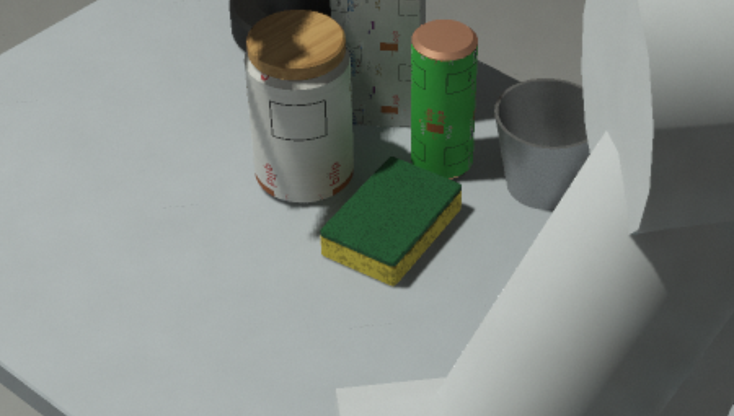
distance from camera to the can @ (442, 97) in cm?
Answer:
approx. 114.8cm
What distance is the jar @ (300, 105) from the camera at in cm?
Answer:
approx. 111.8cm
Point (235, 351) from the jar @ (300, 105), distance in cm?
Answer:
approx. 19.6cm
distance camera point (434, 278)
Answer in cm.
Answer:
approx. 113.0cm
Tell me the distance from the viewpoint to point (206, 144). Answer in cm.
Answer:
approx. 125.3cm
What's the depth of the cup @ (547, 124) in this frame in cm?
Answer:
approx. 120.9cm
